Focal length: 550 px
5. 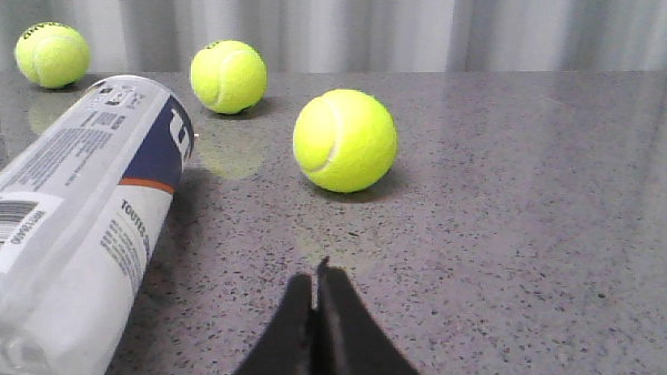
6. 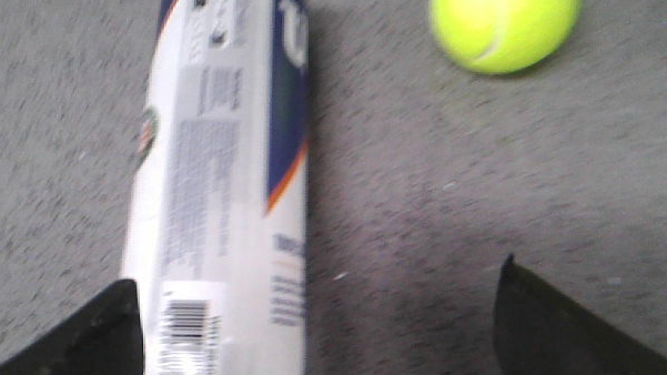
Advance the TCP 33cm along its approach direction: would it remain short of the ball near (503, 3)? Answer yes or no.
no
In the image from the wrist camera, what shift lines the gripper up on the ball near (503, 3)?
right 8.3cm and up 5.2cm
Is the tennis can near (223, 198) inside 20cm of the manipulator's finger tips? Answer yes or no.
yes
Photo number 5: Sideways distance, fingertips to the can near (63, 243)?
left 8.6cm
